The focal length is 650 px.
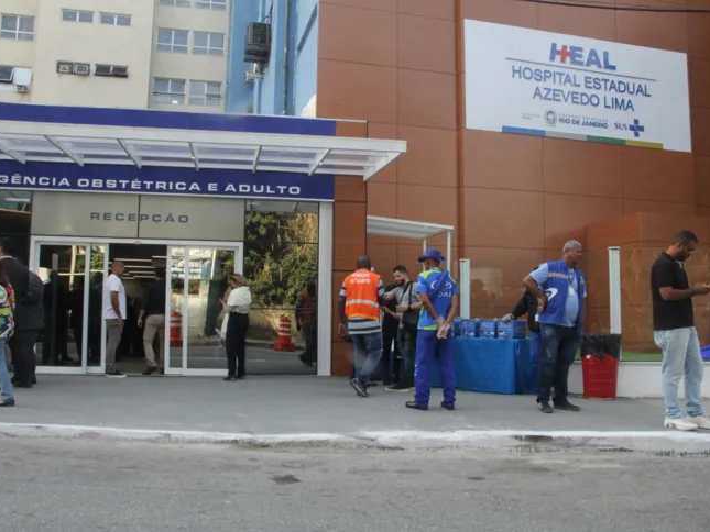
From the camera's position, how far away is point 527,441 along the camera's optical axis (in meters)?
6.09

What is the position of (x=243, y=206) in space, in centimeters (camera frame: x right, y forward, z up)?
(-186, 1085, 100)

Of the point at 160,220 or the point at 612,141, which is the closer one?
the point at 160,220

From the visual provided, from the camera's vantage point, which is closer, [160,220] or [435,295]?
[435,295]

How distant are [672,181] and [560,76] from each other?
3.92 m

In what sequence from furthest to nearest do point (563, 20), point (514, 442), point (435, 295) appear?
1. point (563, 20)
2. point (435, 295)
3. point (514, 442)

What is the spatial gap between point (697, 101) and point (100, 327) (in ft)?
49.6

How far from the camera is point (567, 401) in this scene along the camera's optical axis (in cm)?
771

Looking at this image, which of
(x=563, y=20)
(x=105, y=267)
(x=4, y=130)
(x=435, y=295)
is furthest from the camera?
(x=563, y=20)

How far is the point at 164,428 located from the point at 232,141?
4.49 m

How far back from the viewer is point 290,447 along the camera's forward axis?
19.4 ft

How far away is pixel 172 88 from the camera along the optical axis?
1310 inches

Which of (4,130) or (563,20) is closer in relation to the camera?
(4,130)

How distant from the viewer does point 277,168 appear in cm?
1074

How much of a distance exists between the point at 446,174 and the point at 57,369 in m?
8.90

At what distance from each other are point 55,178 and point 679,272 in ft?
29.7

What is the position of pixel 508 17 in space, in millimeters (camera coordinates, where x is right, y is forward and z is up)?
(3560, 15158, 5803)

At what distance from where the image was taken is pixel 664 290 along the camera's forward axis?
6389 millimetres

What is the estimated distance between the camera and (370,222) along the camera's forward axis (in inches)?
459

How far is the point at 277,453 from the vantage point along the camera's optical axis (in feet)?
18.8

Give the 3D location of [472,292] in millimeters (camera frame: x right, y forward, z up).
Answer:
(2630, 14538, -603)

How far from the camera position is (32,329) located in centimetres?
855

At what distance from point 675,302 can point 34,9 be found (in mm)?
33777
